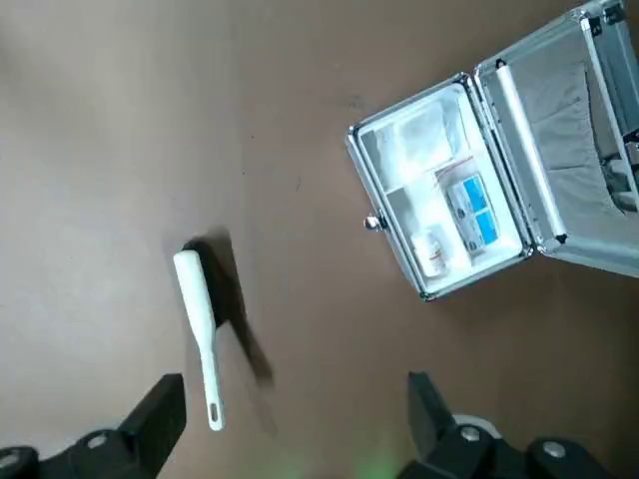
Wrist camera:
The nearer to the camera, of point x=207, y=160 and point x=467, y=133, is point x=467, y=133.
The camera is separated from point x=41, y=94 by 56.6 cm.
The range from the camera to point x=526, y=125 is 46.0 cm.
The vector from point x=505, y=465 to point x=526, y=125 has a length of 46.2 cm.
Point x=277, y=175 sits 59.1 cm from the camera.
